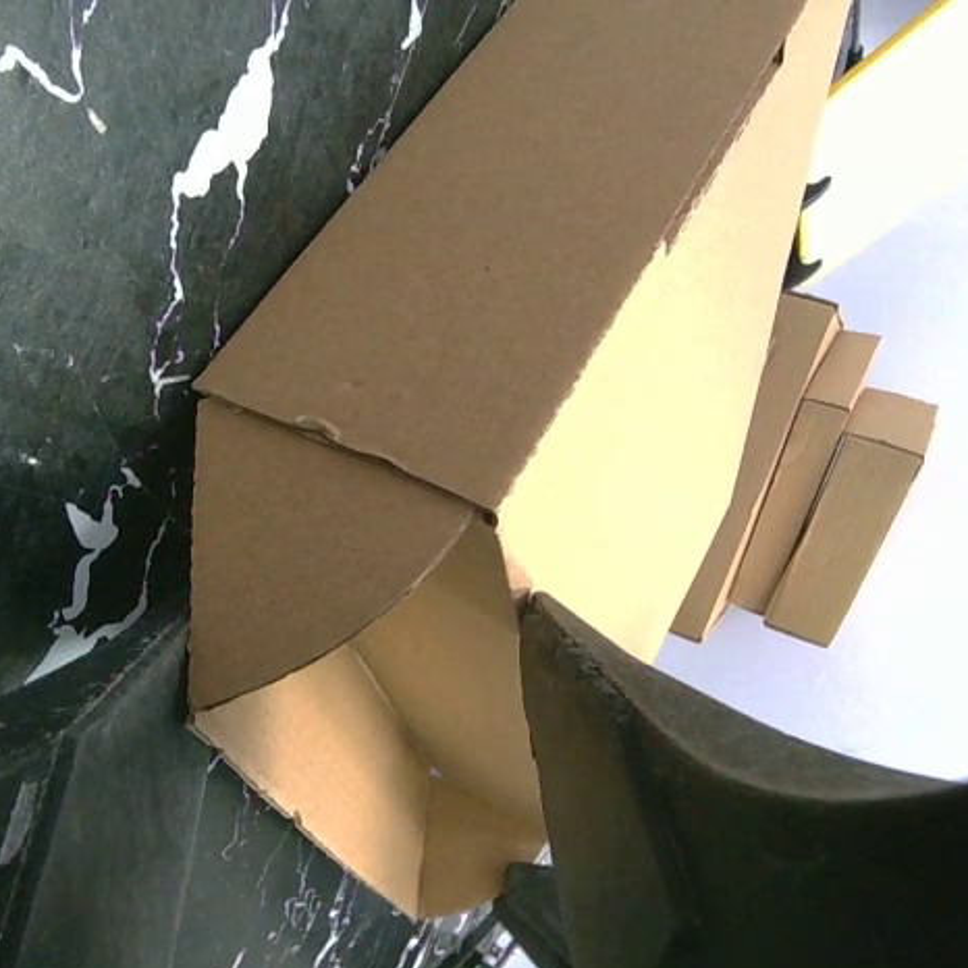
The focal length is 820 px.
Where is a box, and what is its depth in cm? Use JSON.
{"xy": [842, 374], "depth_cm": 57.7}
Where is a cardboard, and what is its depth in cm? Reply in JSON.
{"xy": [879, 458], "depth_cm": 55.8}
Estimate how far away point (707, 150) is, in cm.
14.7
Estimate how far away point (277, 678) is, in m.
0.119
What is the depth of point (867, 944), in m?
0.048
